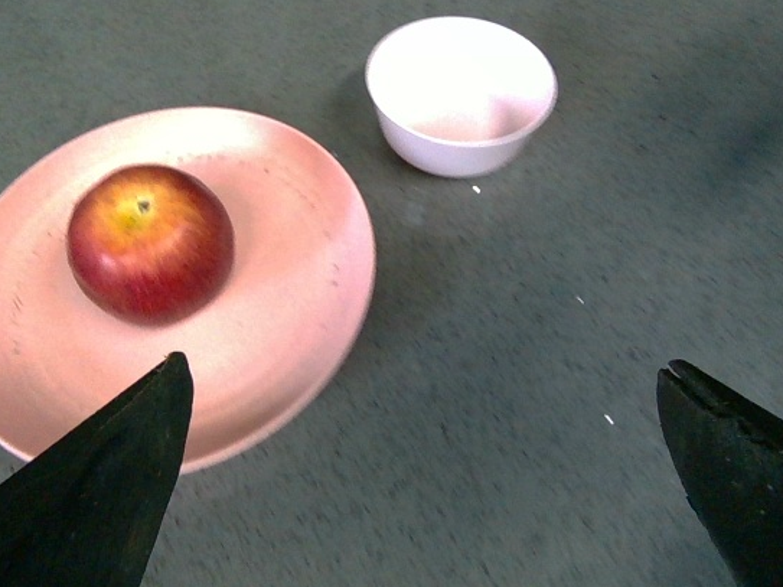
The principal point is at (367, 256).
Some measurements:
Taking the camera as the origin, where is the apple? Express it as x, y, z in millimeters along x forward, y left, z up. (258, 98, 11)
